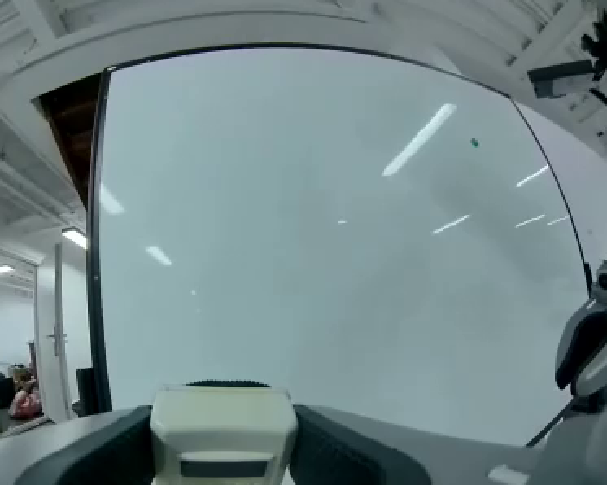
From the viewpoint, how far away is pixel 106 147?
0.996 ft

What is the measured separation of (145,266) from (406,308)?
1.169ft

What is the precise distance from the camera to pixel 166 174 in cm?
31.3

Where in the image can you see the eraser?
[223, 466]

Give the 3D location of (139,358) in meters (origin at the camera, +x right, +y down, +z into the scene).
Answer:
(-0.186, 0.134, 0.219)

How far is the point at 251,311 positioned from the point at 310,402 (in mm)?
135

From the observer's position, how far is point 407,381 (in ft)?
1.028

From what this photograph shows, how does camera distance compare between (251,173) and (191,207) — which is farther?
(251,173)

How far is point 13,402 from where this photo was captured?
1.175 m

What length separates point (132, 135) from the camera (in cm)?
32.2

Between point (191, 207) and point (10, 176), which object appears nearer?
point (191, 207)

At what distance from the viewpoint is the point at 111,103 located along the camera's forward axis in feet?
1.109

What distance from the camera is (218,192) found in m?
0.325

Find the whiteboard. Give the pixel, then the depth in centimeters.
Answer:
(352, 254), 34.9 centimeters

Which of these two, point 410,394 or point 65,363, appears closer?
point 410,394

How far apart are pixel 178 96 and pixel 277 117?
0.176 m

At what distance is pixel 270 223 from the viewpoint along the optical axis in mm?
330

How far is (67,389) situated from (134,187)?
2.749 meters

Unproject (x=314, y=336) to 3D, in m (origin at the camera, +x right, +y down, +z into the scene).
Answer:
(0.018, 0.114, 0.296)
